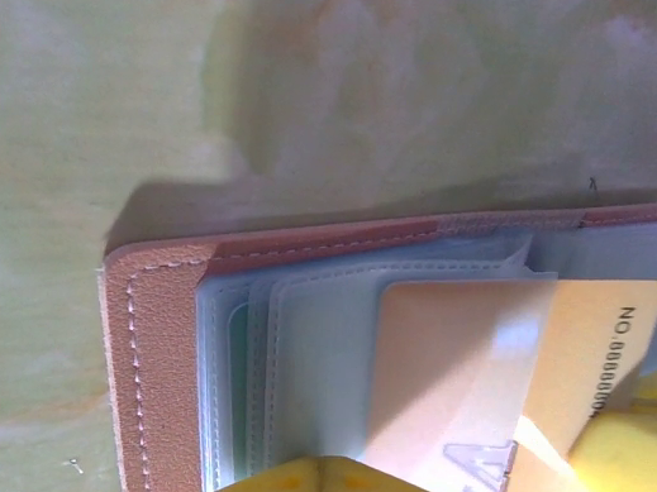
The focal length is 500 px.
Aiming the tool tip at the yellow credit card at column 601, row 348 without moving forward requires 54 mm right and 17 mm up.
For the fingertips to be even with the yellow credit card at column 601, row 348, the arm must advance 11 mm.
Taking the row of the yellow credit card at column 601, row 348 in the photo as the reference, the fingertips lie below it.
